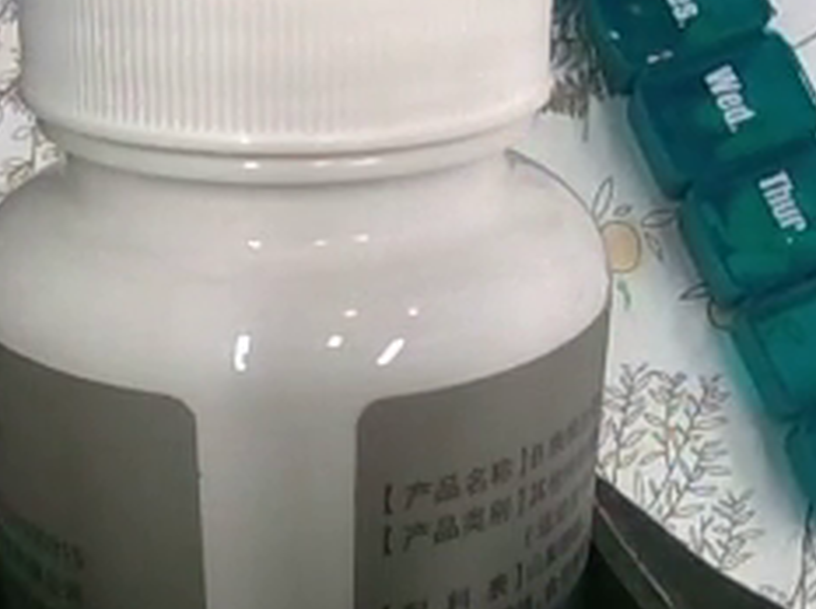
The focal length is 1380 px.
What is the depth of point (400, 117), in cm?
8.9
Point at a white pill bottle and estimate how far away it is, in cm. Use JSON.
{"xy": [292, 320], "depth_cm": 9.0}
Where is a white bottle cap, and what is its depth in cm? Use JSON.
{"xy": [285, 22], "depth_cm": 8.5}
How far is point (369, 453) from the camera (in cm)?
9.2
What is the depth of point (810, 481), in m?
0.303
